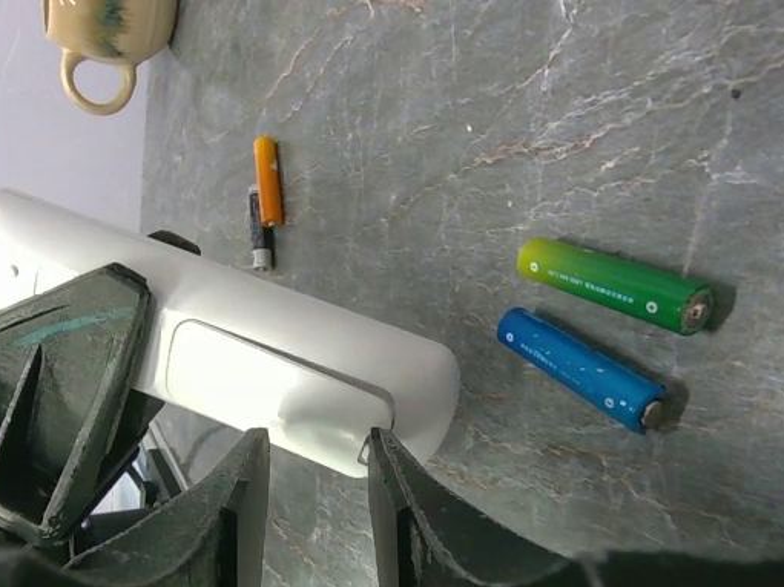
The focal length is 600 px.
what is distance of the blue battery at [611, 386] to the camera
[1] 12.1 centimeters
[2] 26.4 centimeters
1
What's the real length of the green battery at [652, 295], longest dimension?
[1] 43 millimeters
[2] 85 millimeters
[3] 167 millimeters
1
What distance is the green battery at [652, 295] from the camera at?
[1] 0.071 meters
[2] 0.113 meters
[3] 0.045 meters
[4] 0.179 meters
2
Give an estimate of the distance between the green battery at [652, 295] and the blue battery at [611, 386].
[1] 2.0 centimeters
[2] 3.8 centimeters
1
